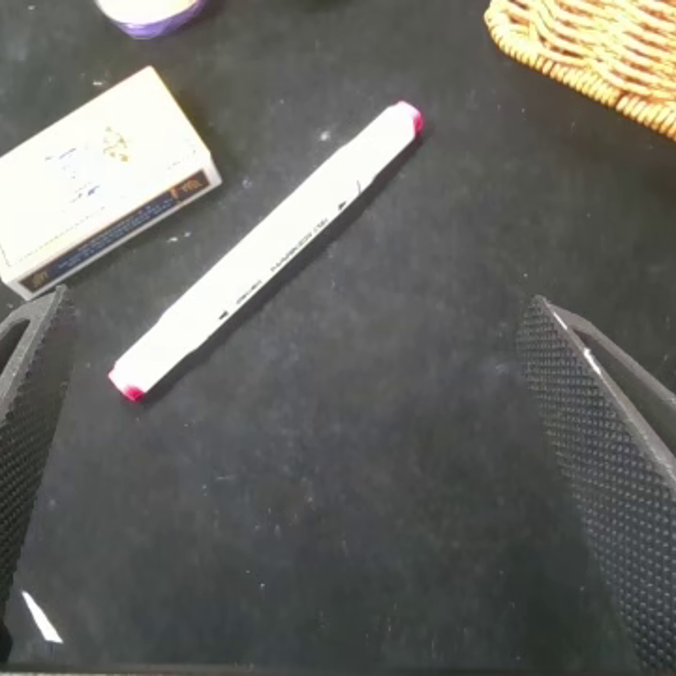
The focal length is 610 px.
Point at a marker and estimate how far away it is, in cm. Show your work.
Location: (248, 265)
Opposite edges: (118, 389), (415, 109)
Apparent size = √((415 − 118)² + (389 − 109)²) = 408 px
Real size ≈ 15.0 cm
Distance = focal length × real size ÷ apparent size = 610 × 15.0 ÷ 408 = 22.4 cm
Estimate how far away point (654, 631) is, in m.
0.08
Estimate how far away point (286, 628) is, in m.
0.18
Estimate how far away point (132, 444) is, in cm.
21.8
